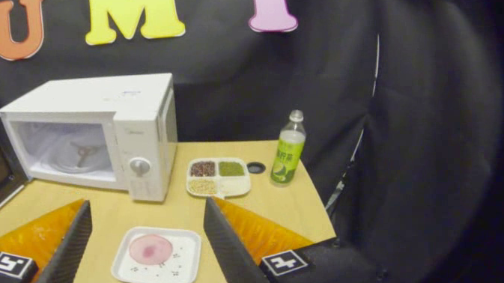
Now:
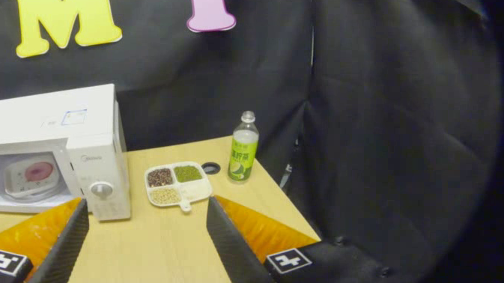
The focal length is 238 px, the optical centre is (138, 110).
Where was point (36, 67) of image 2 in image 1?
[104, 55]
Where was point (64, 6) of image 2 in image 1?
[131, 0]
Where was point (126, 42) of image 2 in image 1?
[189, 37]
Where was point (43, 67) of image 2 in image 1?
[111, 55]
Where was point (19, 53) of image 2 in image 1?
[88, 41]
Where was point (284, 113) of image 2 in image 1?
[344, 124]
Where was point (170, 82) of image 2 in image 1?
[231, 79]
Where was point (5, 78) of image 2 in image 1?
[75, 63]
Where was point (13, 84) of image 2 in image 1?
[81, 68]
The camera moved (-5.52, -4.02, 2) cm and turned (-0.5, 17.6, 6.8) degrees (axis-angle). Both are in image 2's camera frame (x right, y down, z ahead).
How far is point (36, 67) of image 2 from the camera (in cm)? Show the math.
In image 1: (104, 55)
Lens distortion: too large to triangulate
Depth by eye: about 73.9 cm
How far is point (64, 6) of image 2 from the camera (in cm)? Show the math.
In image 1: (131, 0)
Lens distortion: too large to triangulate
Depth by eye: about 68.2 cm
